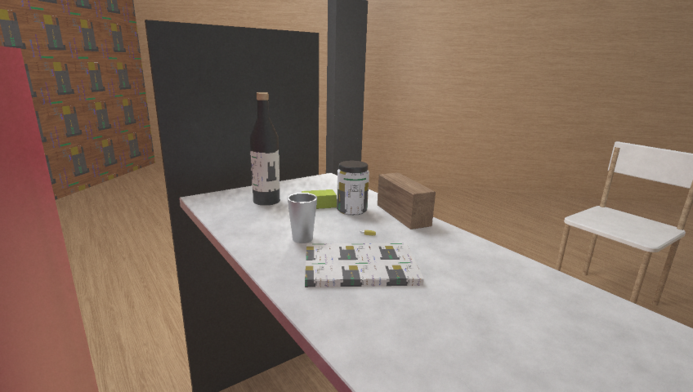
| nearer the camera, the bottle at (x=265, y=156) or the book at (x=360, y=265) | book |
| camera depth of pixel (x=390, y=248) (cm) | 82.8 |
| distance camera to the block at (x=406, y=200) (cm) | 96.1 |
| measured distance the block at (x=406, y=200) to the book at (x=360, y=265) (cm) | 26.9 |
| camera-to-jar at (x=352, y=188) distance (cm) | 100.8 |
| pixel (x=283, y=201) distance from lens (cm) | 112.7 |
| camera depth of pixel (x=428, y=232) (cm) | 94.9 |
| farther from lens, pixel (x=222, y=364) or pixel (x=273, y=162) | pixel (x=222, y=364) |
